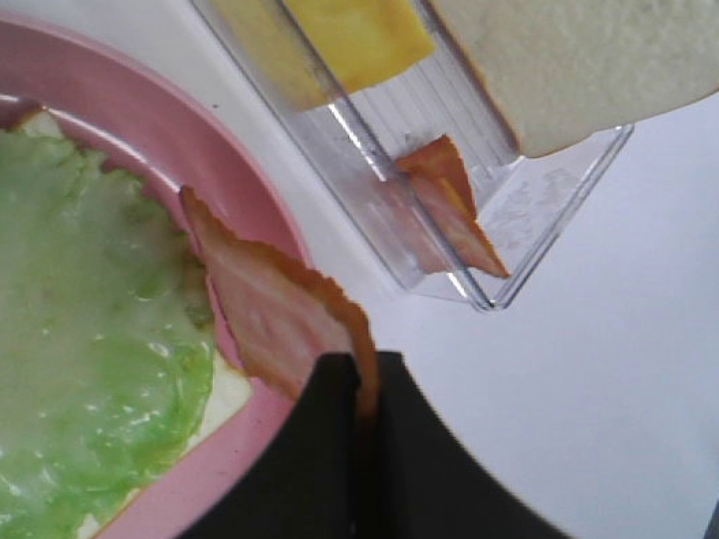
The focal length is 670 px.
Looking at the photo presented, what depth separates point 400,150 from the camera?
0.29 meters

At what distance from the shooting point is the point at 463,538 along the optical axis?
6.8 centimetres

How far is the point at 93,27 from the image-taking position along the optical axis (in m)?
0.22

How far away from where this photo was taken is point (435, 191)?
20.9 cm

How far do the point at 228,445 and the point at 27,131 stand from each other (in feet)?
0.40

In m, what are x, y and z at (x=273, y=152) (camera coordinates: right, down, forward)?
(-0.034, -0.046, 0.260)

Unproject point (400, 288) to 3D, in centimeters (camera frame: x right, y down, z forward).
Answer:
(1.8, 0.8, 29.2)

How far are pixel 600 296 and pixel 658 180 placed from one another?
92 millimetres

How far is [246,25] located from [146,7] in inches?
1.48

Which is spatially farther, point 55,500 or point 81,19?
point 81,19

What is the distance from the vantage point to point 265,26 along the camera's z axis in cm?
21.9

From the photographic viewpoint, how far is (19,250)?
0.598 feet

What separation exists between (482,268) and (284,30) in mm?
101

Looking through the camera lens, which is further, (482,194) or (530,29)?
(482,194)

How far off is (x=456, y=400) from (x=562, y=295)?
89 mm

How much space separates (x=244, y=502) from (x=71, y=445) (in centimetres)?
13.2

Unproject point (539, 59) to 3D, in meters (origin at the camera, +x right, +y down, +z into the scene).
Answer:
(0.078, -0.091, 0.289)

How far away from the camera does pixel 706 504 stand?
414mm

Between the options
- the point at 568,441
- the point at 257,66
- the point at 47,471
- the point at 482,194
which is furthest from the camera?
the point at 568,441

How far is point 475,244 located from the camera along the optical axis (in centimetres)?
21.2

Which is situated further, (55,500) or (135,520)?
(135,520)

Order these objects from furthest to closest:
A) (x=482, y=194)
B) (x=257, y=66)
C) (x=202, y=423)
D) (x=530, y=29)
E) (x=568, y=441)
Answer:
1. (x=568, y=441)
2. (x=482, y=194)
3. (x=530, y=29)
4. (x=257, y=66)
5. (x=202, y=423)

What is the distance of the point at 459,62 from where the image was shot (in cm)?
31.1
